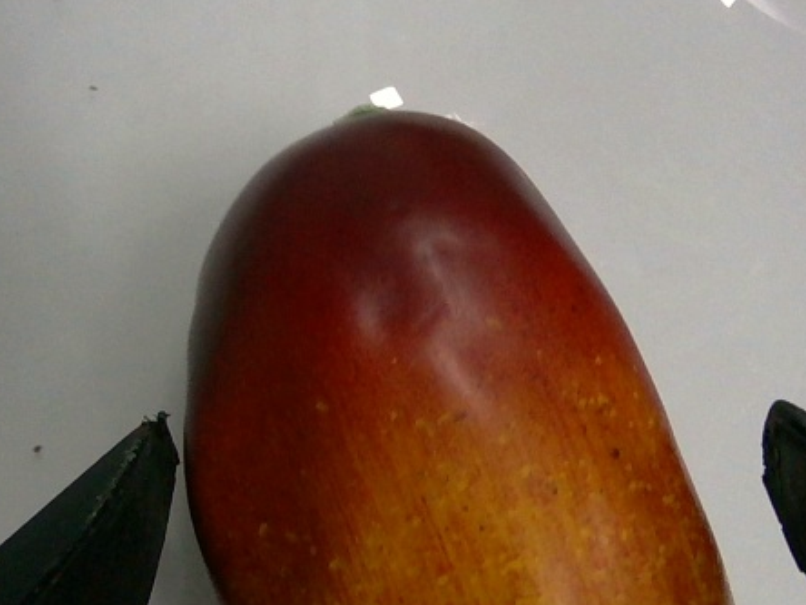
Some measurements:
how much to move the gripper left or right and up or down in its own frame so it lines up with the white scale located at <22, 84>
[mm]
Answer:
91 mm to the left; 24 mm up
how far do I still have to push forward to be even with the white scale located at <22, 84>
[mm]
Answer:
83 mm
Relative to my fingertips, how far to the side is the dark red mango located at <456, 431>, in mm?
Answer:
3 mm to the left
